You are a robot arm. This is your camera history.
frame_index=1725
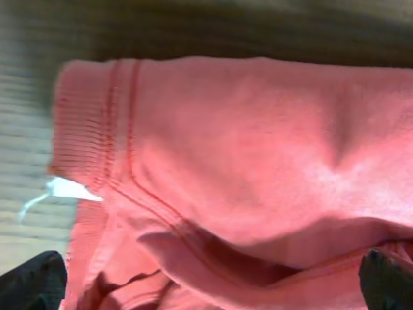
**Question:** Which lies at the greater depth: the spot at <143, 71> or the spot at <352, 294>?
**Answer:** The spot at <352, 294>.

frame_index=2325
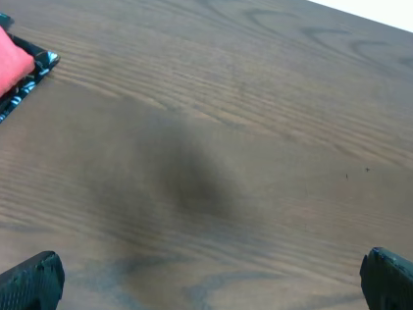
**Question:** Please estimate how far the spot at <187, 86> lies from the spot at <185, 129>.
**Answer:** 74 millimetres.

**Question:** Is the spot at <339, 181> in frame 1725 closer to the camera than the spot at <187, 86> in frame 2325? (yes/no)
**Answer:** Yes.

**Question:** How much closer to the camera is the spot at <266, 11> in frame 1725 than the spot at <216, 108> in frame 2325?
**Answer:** 327 millimetres.

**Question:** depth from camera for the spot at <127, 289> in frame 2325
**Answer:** 307 millimetres.

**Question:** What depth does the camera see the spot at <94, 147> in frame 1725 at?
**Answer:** 97 millimetres.

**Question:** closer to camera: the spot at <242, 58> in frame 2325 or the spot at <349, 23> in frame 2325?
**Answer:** The spot at <242, 58> in frame 2325.

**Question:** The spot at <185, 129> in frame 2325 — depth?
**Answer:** 409 millimetres.

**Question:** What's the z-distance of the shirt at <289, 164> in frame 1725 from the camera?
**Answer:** 107 millimetres.

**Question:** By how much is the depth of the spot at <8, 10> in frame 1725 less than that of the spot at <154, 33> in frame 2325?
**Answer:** 383 millimetres.

